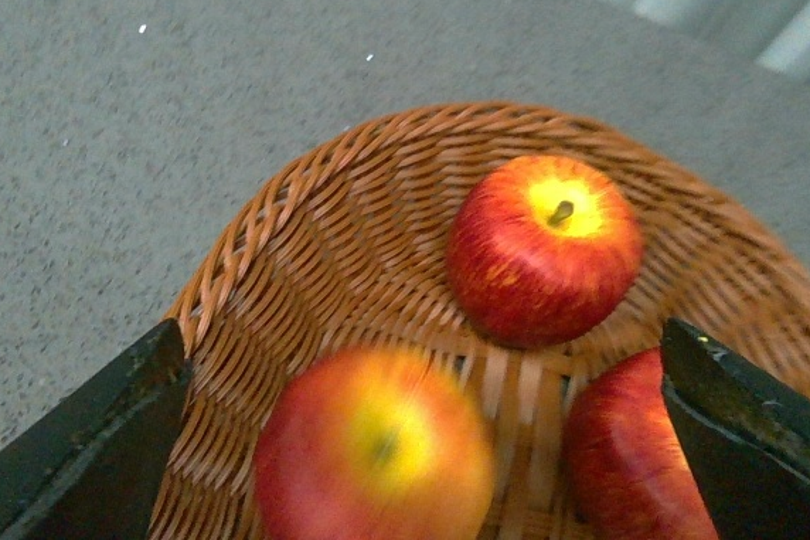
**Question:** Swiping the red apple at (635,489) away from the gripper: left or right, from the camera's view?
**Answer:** right

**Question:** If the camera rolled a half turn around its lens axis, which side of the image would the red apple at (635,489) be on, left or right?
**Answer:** left

